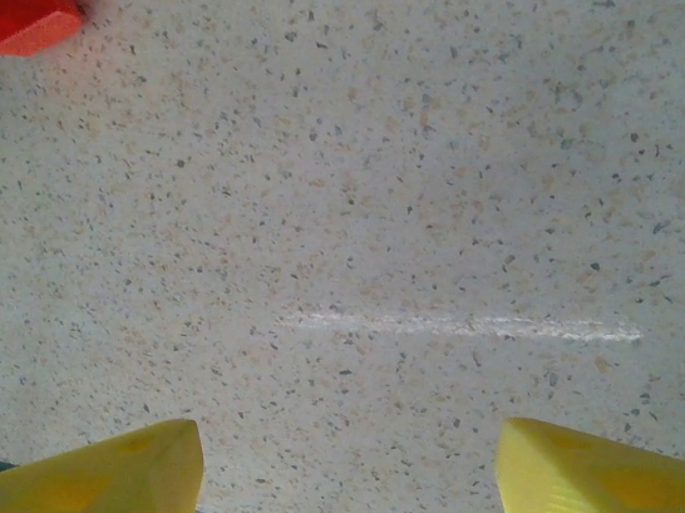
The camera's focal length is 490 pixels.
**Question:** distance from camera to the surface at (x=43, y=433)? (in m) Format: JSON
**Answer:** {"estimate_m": 0.307}

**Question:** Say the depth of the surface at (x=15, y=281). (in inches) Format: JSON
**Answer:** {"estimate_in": 10.7}

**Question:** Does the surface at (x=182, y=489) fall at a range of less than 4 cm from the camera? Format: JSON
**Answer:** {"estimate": false}

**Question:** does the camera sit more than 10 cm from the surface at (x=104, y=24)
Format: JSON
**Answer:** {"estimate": true}

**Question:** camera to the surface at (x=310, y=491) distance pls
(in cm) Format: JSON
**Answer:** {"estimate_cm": 23.2}

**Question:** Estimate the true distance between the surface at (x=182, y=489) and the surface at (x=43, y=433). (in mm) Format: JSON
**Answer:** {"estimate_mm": 286}

